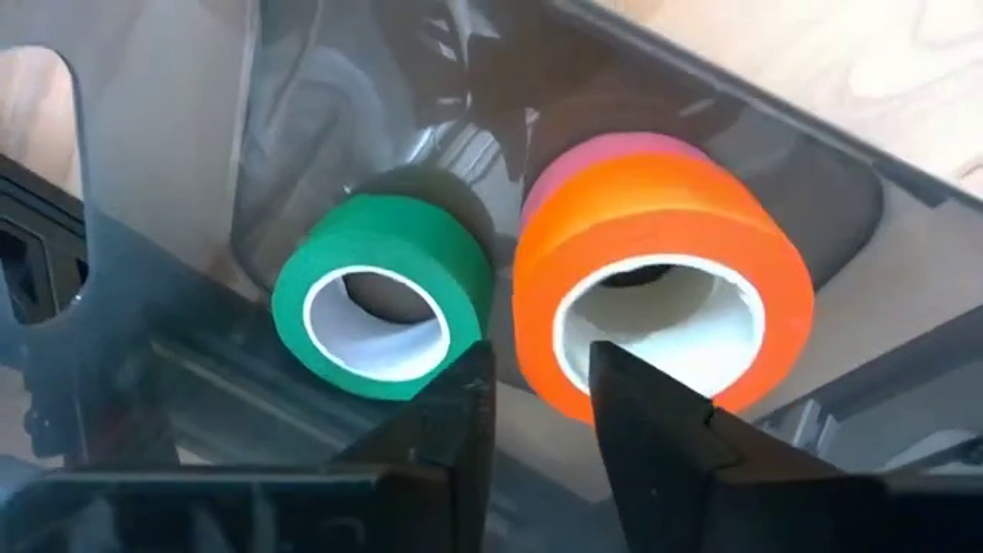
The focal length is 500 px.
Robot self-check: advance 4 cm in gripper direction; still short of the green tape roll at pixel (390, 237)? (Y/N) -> N
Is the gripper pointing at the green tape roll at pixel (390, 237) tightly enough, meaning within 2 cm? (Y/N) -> N
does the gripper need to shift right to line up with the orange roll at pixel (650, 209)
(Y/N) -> Y
